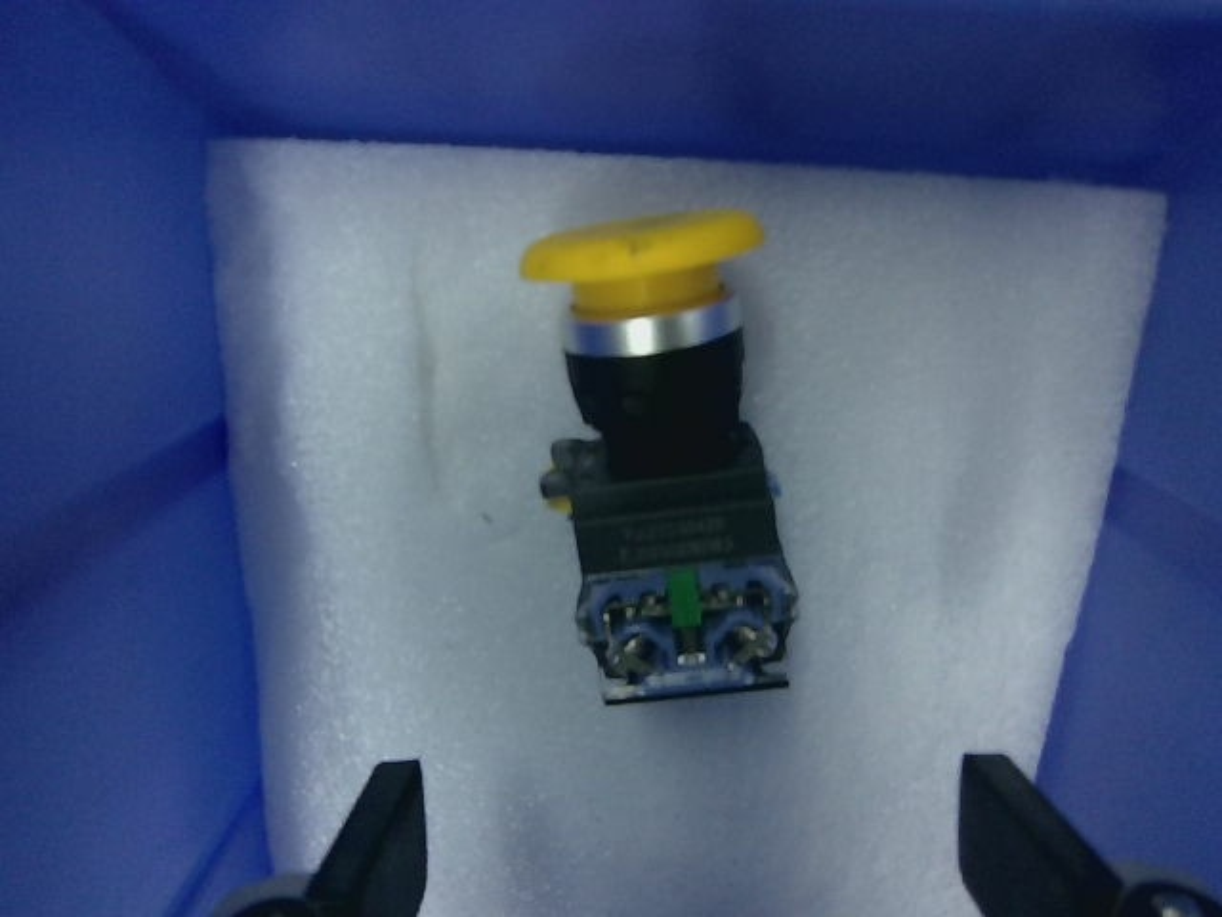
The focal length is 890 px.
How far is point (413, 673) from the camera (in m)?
0.186
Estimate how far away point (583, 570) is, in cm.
15.2
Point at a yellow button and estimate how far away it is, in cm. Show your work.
Position in the image: (652, 266)
Opposite edges: (548, 280), (742, 252)
Apparent size = sqrt((742 - 548)^2 + (280 - 252)^2) = 196 px
Real size ≈ 3.2 cm
Depth = focal length * real size / apparent size = 890 * 3.2 / 196 = 14.5 cm
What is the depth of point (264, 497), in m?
0.176
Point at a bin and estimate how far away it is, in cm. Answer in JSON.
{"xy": [128, 725], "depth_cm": 15.0}
